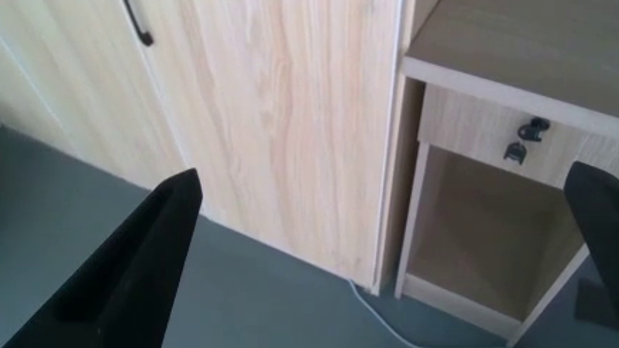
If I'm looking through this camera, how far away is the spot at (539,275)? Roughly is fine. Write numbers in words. Eighty-eight centimetres.
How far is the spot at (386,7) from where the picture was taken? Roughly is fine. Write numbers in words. Fifty-one centimetres.
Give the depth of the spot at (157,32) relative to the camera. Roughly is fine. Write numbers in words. Seventy-one centimetres.
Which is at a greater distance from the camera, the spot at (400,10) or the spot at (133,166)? The spot at (133,166).
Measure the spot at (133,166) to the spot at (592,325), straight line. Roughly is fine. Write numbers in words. One hundred seven centimetres.
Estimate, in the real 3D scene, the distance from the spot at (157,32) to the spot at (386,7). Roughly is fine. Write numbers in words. Thirty-six centimetres.
